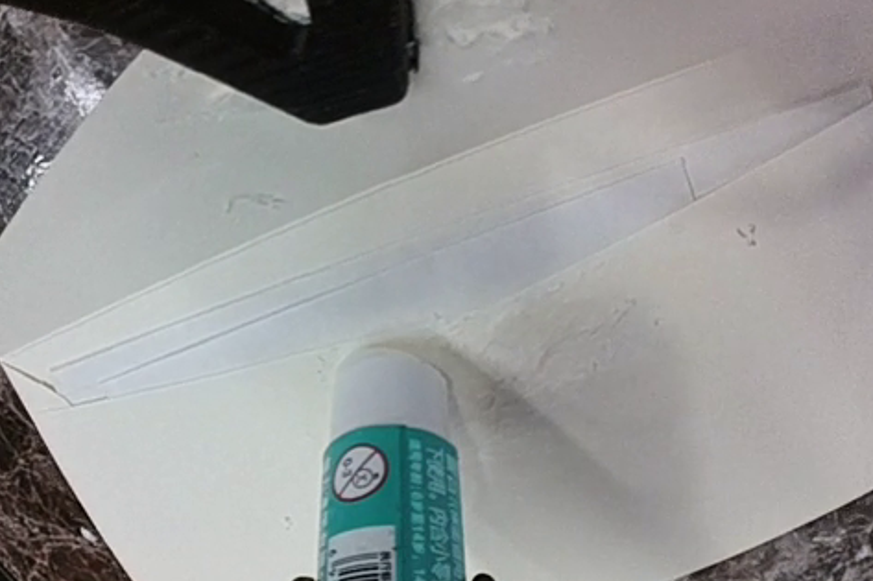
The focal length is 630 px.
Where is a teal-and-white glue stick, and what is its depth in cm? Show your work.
Pixel: (392, 515)
Edges: (321, 538), (462, 534)
Apparent size = sqrt((462 - 321)^2 + (538 - 534)^2) = 141 px
Actual size: about 2.1 cm
Depth = focal length * actual size / apparent size = 630 * 2.1 / 141 = 9.4 cm
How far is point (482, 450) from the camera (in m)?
0.126
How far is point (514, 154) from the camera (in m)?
0.111
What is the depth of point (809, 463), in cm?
12.0
